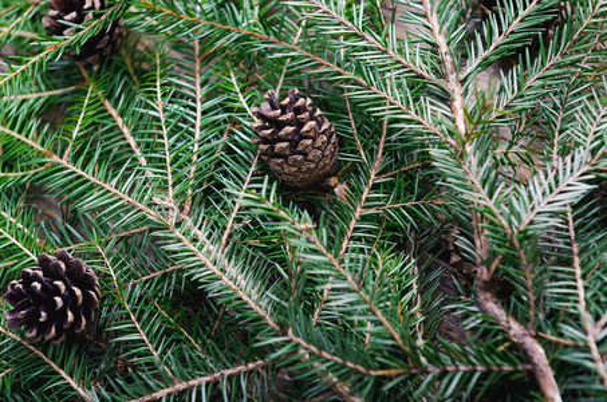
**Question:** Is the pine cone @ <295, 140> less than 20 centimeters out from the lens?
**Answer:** no

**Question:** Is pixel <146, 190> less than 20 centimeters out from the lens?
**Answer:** no

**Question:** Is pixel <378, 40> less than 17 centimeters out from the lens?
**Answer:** no

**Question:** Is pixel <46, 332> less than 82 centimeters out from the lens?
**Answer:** yes

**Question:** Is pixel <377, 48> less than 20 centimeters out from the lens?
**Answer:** no

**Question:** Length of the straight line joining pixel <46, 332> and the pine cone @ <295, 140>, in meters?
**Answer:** approx. 0.156 meters

